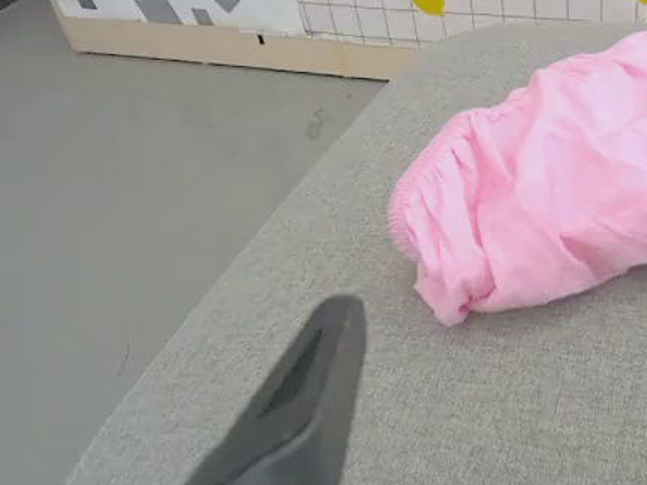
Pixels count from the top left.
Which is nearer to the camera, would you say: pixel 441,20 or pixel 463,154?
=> Pixel 463,154
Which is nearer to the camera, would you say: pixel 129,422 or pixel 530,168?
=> Pixel 530,168
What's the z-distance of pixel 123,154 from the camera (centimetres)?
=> Around 128.8cm
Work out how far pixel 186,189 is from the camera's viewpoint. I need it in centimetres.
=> Around 116.3cm
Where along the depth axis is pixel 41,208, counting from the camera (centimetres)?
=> Around 121.4cm
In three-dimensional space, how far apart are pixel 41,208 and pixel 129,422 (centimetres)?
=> Around 94.2cm
